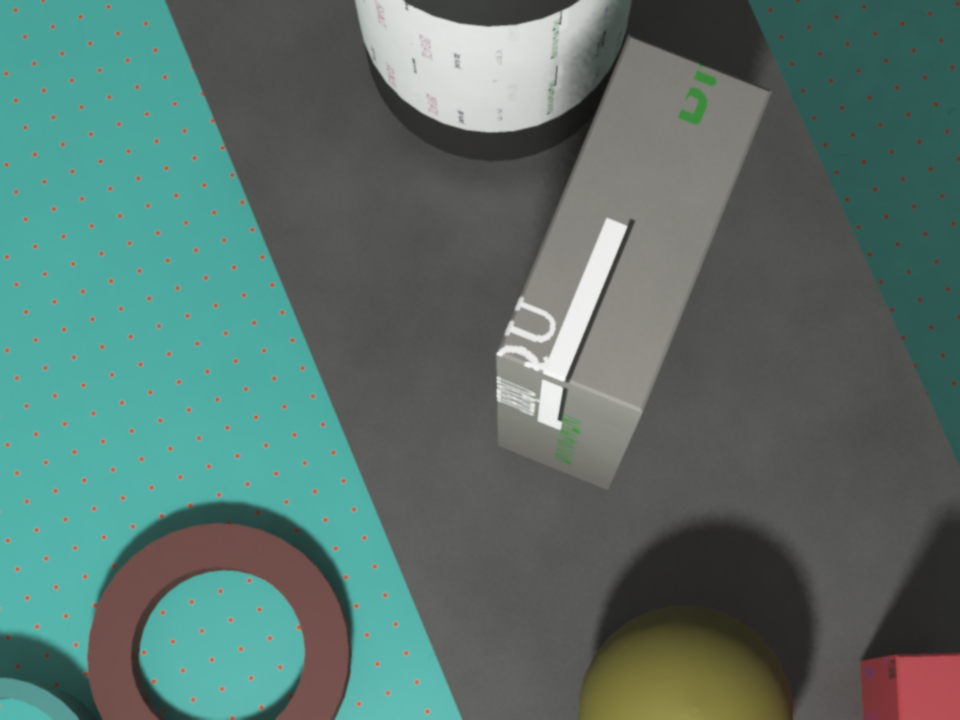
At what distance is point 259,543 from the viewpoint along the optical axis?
40.73 inches

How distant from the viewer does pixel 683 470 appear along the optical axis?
2.553 feet

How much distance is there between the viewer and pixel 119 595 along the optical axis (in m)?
1.032

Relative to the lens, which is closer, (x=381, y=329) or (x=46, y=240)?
(x=381, y=329)

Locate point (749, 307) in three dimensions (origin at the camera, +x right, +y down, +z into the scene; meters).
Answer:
(0.090, -0.018, 0.786)

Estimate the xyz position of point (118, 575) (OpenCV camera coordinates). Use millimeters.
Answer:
(-159, 95, 1033)

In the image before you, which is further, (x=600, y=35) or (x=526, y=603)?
(x=526, y=603)

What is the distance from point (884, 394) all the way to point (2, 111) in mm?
488

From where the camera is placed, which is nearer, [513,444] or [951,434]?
[513,444]

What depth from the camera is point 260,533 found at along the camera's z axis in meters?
1.035

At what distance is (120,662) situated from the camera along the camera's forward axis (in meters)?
1.027

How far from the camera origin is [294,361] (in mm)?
1071

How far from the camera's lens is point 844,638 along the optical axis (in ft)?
2.524

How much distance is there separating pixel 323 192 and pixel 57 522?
0.327 m

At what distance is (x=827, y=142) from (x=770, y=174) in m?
0.300

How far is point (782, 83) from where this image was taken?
79.8 cm

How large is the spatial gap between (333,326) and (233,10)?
0.115 metres
